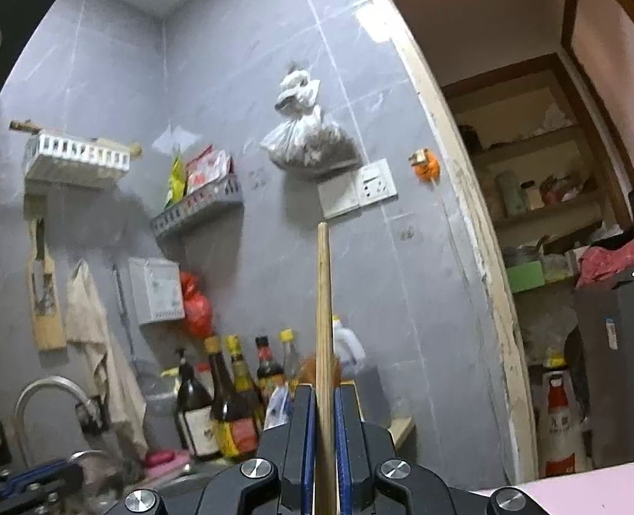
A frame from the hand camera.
Give the depth of point <112, 293> relative to the camera. 0.786 meters.
Estimate the camera's range to point <154, 108>. 1.084 meters.
Judging from the image, how far is point <112, 293> from point <136, 483>? 0.435 meters.
Which one is deeper in the image, point <221, 444> or point <461, 107>? Point <461, 107>.
Find the depth of point <136, 483>. 0.601 meters.
